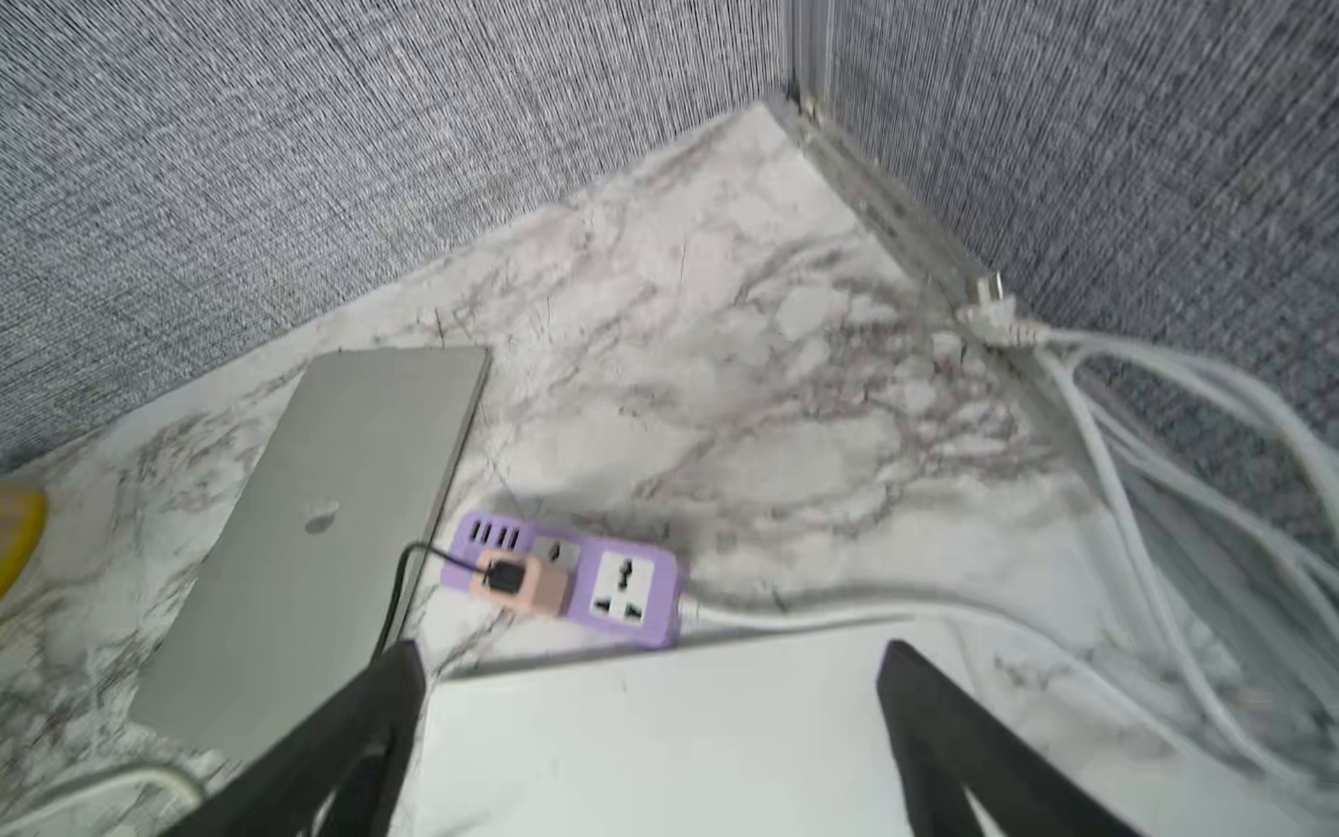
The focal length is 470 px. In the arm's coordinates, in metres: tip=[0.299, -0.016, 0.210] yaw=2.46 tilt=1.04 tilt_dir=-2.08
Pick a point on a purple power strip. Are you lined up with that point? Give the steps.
Purple power strip: pixel (625, 577)
Going straight down, the gripper lands at: (748, 701)
Gap right in the image ≈ -0.064 m
Gap up in the image ≈ 0.059 m
Image right, in the arm's axes = (cos(yaw), sin(yaw)) = (cos(2.46), sin(2.46)) = (-0.777, 0.630)
Image up, in the arm's axes = (-sin(yaw), cos(yaw)) = (-0.630, -0.777)
Move = gap right × image right + gap up × image up = -0.064 × (-0.777, 0.630) + 0.059 × (-0.630, -0.777) = (0.013, -0.086) m
Goal = tip + move = (0.299, -0.016) + (0.013, -0.086) = (0.312, -0.102) m
Distance to move = √(0.013² + (-0.086)²) = 0.087 m
Lined up (within 0.02 m)? 0.087 ≥ 0.02, so no
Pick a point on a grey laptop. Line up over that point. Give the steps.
Grey laptop: pixel (272, 637)
Going straight down, the gripper lands at: (748, 701)
Gap right in the image ≈ -0.343 m
Gap up in the image ≈ 0.035 m
Image right, in the arm's axes = (cos(yaw), sin(yaw)) = (cos(2.46), sin(2.46)) = (-0.777, 0.630)
Image up, in the arm's axes = (-sin(yaw), cos(yaw)) = (-0.630, -0.777)
Move = gap right × image right + gap up × image up = -0.343 × (-0.777, 0.630) + 0.035 × (-0.630, -0.777) = (0.244, -0.243) m
Goal = tip + move = (0.299, -0.016) + (0.244, -0.243) = (0.543, -0.259) m
Distance to move = √(0.244² + (-0.243)²) = 0.344 m
Lined up to begin with (within 0.02 m)? 0.344 ≥ 0.02, so no
